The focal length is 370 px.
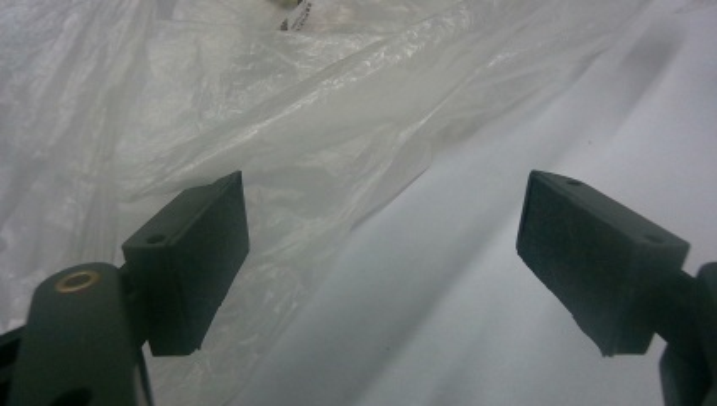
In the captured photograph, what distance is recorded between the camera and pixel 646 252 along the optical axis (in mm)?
66

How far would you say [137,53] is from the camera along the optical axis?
0.863ft

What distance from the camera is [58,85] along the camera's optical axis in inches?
9.39

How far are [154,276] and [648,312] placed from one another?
0.096m

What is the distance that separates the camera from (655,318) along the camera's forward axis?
7.0cm

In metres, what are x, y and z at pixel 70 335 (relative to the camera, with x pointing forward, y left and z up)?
(0.056, 0.044, -0.020)

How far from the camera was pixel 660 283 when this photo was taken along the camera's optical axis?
68 mm

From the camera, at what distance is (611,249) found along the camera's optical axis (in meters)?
0.073

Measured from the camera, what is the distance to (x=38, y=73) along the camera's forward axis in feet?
0.799

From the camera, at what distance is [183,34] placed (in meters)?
0.274

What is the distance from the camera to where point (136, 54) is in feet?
0.859

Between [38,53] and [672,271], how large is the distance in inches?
14.44

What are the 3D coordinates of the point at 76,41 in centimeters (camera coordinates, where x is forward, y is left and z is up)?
(26.9, 20.8, 12.0)

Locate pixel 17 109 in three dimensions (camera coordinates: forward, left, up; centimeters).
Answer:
(22.0, 20.6, 5.7)
